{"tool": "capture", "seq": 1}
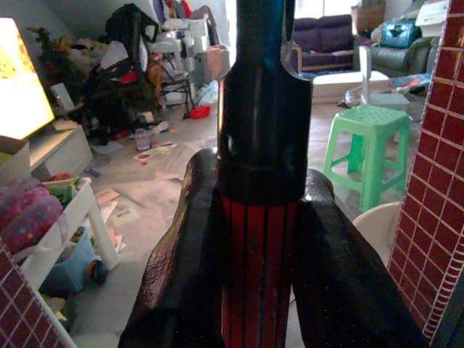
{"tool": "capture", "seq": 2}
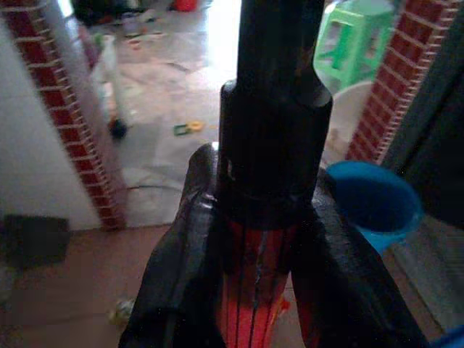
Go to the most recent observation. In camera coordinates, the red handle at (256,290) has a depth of 8.5 cm.
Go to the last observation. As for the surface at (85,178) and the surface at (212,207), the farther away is the surface at (85,178).
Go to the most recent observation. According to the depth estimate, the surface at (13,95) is 65.8 cm from the camera.
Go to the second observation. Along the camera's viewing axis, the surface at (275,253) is 7.5 cm out.
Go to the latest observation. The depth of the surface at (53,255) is 92.6 cm.
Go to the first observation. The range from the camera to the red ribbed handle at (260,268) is 7.6 cm.
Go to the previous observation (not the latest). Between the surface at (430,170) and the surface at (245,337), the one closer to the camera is the surface at (245,337).
